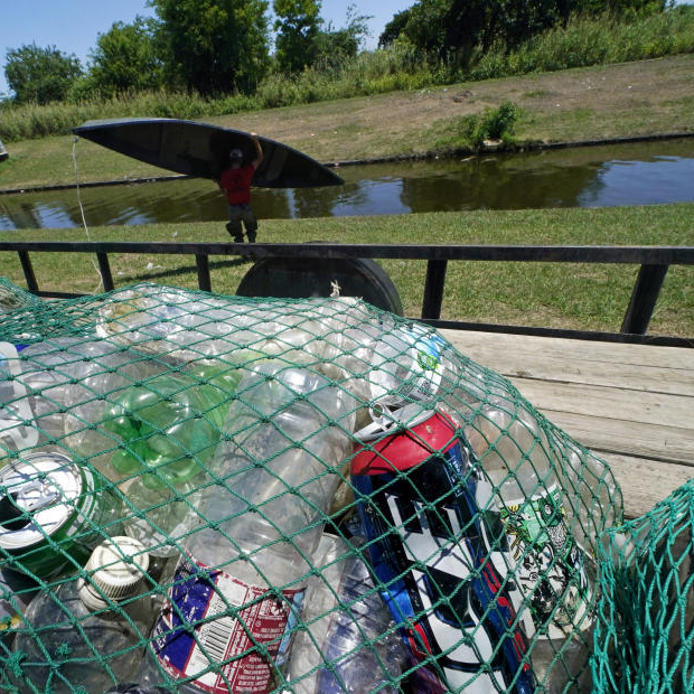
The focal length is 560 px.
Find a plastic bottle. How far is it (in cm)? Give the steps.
Location: (208, 327)
Edge pixels: (99, 313), (320, 338)
Size in the image = sqrt((320 - 99)**2 + (338 - 313)**2) = 222 px
True size ~ 21.3 cm
Depth = focal length * true size / size in the image = 560 * 21.3 / 222 = 53.7 cm
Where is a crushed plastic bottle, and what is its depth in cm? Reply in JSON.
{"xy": [87, 626], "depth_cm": 34.4}
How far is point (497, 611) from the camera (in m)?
0.332
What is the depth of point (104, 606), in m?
0.335
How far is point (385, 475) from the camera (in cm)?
35.8
